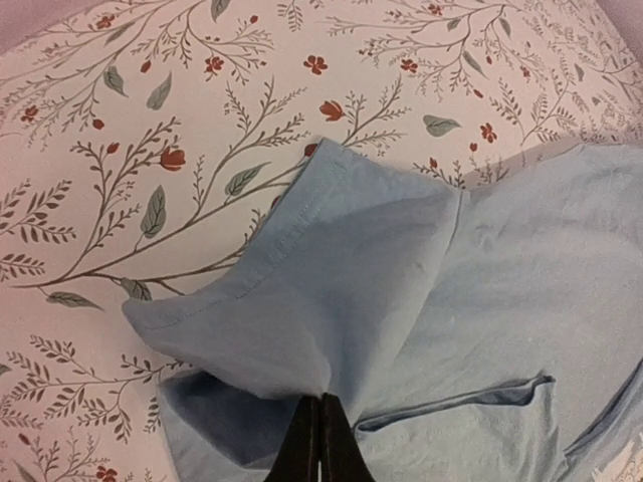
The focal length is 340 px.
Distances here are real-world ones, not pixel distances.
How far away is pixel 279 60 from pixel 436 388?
241mm

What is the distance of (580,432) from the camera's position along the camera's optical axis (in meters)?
0.211

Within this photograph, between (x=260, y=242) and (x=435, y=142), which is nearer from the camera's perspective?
(x=260, y=242)

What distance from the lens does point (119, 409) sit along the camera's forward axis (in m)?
0.158

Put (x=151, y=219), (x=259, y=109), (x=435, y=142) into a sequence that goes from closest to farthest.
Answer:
(x=151, y=219) < (x=259, y=109) < (x=435, y=142)

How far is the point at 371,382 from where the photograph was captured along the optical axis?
171 mm

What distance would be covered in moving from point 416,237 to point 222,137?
132 millimetres

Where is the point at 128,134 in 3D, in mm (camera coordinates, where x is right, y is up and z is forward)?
(-120, 65, 188)

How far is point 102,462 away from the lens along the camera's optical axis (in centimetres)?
14.8

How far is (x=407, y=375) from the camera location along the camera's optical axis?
19.2 cm

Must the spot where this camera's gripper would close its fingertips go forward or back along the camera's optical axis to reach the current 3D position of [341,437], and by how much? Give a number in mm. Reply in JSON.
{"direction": "back", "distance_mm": 24}

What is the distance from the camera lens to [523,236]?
227 mm

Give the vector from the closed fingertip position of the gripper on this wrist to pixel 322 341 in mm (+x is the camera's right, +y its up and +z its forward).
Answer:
(1, -1, 72)

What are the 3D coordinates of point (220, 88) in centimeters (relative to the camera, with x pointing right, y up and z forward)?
(-6.4, 9.7, 20.4)

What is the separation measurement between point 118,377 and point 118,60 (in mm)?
211

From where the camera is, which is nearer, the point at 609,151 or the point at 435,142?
the point at 435,142

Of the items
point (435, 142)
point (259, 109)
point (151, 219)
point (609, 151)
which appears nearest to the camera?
point (151, 219)

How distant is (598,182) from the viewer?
26.1 cm

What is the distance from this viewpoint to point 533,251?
0.227m

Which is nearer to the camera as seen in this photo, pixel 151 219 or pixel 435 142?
pixel 151 219

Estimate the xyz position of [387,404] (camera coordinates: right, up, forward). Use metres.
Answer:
(0.042, -0.101, 0.187)

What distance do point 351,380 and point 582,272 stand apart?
22.7 centimetres

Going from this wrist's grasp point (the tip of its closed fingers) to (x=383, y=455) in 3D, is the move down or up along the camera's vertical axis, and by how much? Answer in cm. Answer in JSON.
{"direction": "down", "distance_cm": 8.4}

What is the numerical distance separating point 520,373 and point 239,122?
0.858 feet

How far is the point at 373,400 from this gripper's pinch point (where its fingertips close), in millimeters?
107

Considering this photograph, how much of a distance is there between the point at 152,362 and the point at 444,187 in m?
0.211

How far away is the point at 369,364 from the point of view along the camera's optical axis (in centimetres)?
17.0
